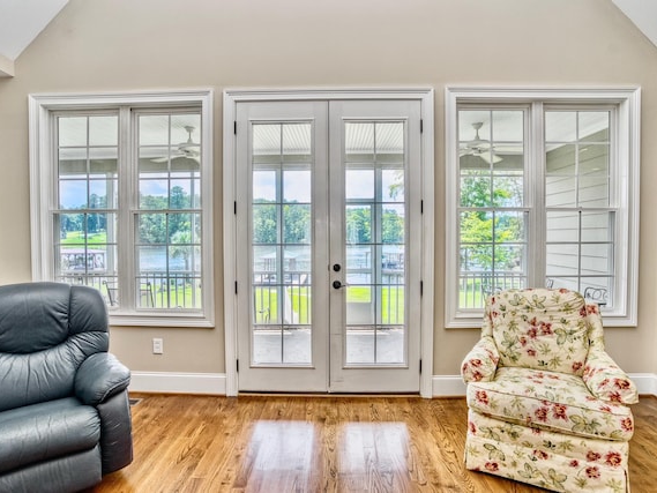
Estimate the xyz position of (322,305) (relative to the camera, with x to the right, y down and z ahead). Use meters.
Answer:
(-0.05, 0.47, 2.84)

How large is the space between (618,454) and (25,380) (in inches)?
121

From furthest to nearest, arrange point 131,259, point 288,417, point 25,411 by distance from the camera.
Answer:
point 131,259 > point 288,417 > point 25,411

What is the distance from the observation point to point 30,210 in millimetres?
2898

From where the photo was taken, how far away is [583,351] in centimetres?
220

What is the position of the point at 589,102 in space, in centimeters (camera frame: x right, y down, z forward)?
(210, -116, 285)

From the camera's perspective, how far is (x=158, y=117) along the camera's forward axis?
9.77 feet

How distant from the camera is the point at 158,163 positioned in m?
2.97

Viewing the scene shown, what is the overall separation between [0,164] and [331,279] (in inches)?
114

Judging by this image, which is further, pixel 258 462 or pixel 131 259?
pixel 131 259

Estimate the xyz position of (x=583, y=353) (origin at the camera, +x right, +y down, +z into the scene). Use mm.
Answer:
(1577, 664, 2193)

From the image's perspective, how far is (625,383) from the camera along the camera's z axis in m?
1.78

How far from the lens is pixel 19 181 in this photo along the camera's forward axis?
291 cm

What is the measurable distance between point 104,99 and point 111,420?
246 cm

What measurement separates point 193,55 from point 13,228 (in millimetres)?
2067

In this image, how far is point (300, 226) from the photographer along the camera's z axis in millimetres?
2848

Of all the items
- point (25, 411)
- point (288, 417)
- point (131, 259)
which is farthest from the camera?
point (131, 259)

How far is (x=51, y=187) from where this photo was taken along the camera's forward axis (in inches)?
118

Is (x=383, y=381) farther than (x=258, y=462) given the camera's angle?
Yes

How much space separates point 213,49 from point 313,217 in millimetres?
1567

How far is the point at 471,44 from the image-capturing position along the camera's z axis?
9.09ft

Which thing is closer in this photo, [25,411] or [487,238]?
[25,411]

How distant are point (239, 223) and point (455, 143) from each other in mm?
1842
